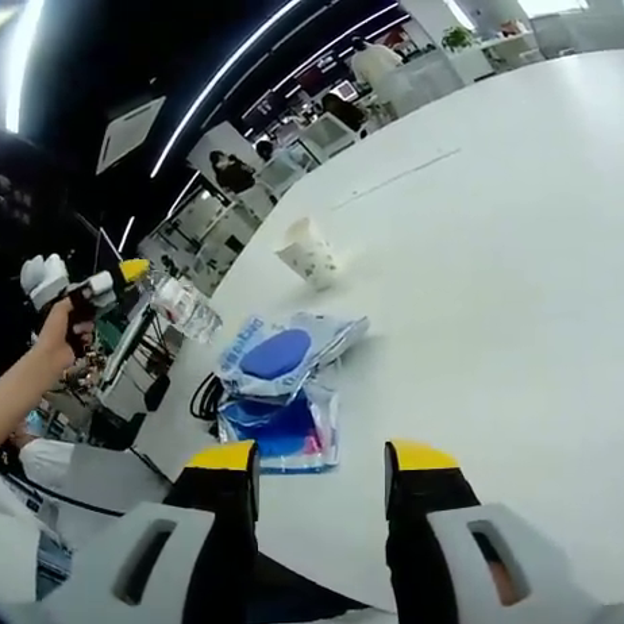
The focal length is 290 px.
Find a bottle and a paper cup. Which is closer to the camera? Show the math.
Bottle: at (187, 309), depth ≈ 37.6 cm
Paper cup: at (308, 251), depth ≈ 33.9 cm
Compare the depths: 33.9 < 37.6
Closer: paper cup
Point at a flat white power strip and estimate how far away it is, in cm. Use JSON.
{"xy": [396, 178], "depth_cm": 46.8}
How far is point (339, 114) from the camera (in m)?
2.217
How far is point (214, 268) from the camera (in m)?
4.550
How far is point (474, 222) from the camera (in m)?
0.255
